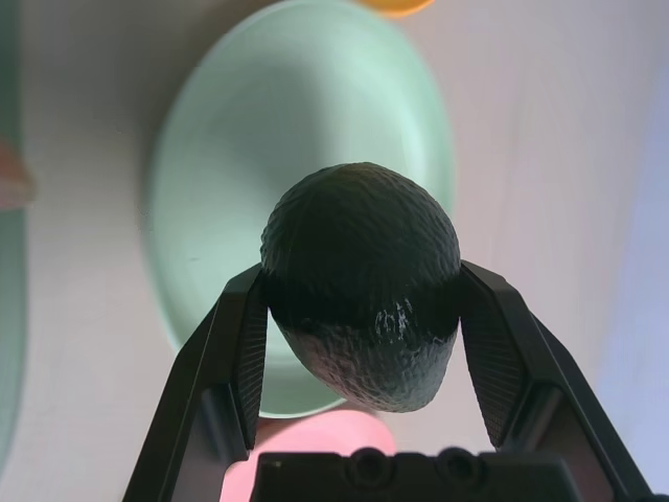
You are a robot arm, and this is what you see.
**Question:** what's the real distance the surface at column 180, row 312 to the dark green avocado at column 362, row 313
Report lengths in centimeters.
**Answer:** 11.0 cm.

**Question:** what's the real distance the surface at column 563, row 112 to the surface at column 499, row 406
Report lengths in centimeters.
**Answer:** 42.7 cm.

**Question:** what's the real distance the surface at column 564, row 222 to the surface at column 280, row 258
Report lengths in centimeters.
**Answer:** 46.2 cm.

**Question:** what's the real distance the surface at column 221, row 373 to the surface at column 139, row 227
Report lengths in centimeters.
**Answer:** 10.1 cm.

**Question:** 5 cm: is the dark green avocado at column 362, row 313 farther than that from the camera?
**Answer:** Yes.

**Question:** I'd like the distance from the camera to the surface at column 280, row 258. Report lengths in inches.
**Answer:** 4.1 in.

